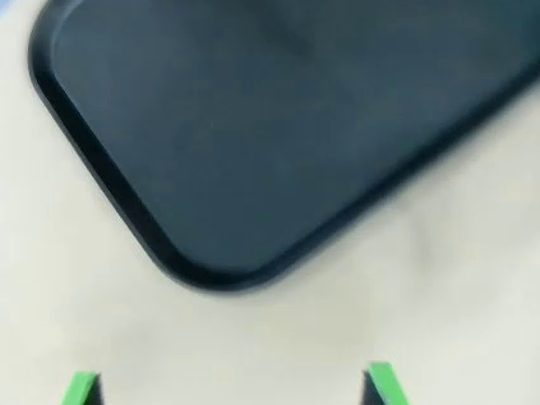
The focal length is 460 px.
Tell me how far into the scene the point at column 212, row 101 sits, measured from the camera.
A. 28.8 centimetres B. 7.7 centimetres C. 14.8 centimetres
A
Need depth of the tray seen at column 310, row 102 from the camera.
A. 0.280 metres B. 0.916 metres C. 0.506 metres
A
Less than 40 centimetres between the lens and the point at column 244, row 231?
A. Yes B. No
A
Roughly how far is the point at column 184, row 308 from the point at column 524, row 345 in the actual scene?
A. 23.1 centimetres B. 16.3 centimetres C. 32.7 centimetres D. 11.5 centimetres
A
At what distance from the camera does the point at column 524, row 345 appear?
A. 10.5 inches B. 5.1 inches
A
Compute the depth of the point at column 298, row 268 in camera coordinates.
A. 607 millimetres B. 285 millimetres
B
